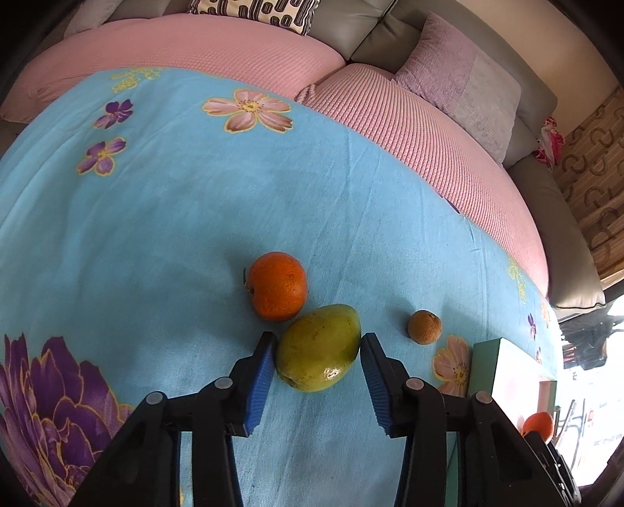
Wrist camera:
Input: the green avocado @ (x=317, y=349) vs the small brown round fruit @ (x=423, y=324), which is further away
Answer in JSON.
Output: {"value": "small brown round fruit"}
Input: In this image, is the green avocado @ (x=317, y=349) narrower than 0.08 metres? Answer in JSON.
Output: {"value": true}
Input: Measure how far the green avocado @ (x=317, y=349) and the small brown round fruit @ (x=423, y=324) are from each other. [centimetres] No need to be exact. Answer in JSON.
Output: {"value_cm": 9}
